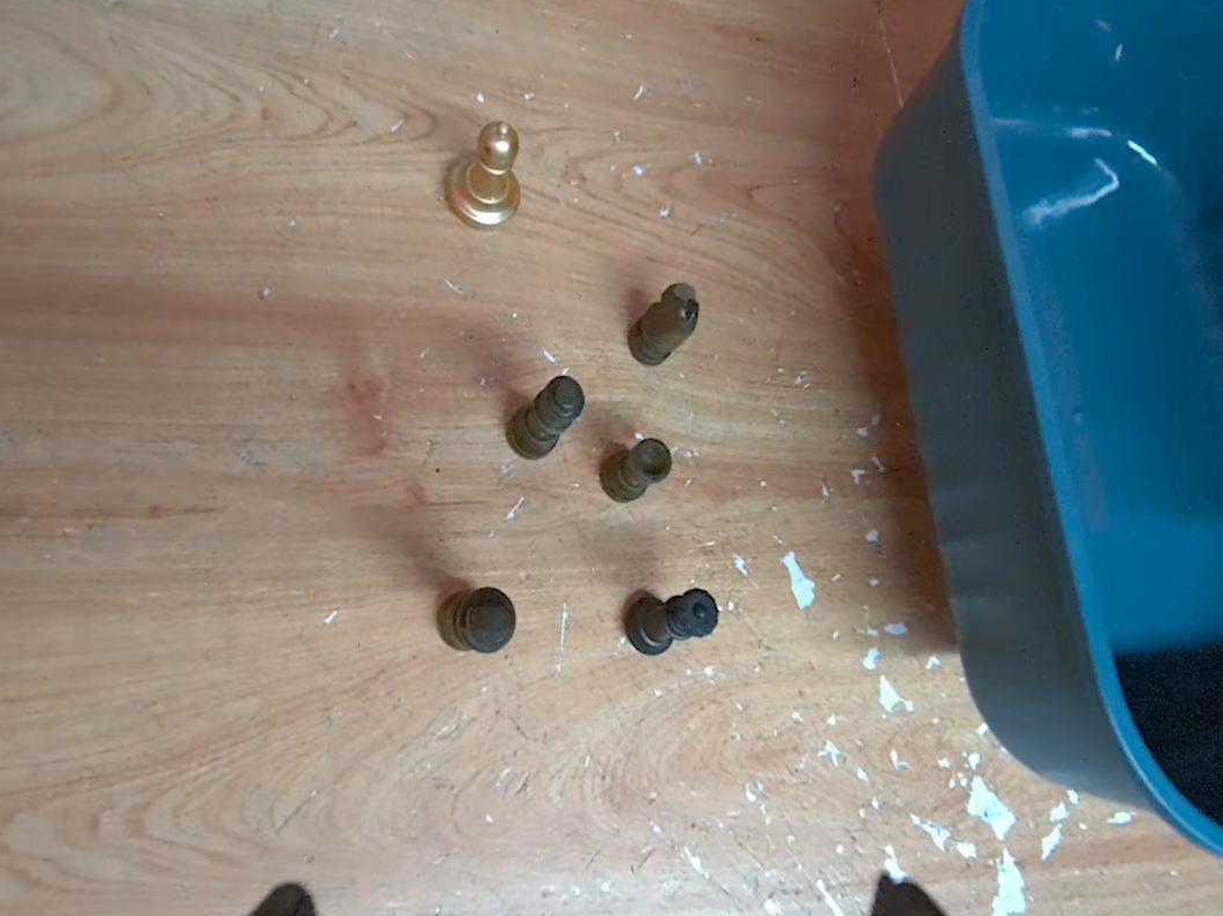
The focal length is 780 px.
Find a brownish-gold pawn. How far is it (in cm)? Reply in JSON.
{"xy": [484, 189], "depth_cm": 26.1}
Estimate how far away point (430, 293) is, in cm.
26.5
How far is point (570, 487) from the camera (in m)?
0.267
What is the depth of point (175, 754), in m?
0.221
